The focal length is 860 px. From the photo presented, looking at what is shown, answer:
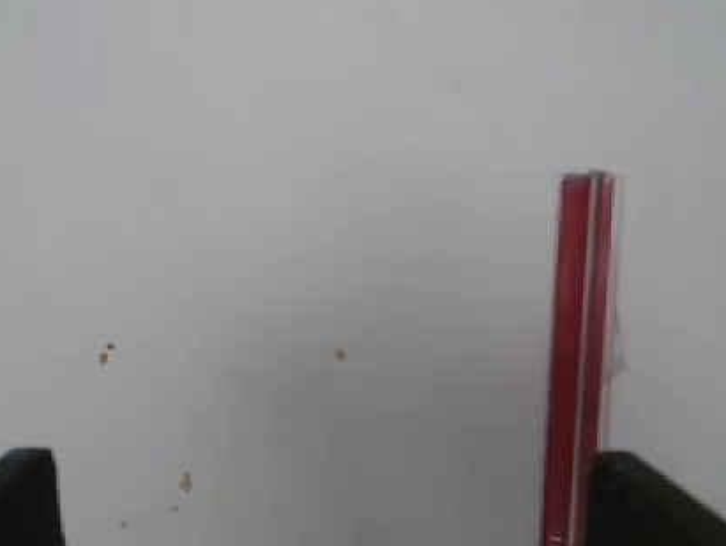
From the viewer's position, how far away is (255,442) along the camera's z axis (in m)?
0.191

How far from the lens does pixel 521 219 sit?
184 mm

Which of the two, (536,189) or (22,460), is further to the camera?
(536,189)

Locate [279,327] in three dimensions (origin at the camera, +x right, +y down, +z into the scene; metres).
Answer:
(-0.018, 0.012, 0.189)

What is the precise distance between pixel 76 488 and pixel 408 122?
0.111m

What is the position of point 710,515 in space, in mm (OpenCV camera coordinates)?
(39, 27, 99)

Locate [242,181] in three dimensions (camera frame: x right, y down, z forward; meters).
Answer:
(-0.026, -0.020, 0.188)

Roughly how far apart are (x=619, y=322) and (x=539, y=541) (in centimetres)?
5.0

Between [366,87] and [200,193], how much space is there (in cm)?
4.3

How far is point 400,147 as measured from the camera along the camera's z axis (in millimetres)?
185

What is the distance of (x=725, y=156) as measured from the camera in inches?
7.13

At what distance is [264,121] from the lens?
0.187 meters

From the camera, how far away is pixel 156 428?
19.2cm

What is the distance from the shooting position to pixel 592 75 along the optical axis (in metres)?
0.182

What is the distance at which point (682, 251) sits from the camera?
0.599 ft

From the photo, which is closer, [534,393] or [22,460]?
[22,460]

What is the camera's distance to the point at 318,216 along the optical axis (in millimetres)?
187

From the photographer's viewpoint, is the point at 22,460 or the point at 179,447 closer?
the point at 22,460

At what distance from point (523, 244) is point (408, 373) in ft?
0.121

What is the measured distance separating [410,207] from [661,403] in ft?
0.219

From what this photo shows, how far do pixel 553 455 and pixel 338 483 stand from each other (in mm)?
47
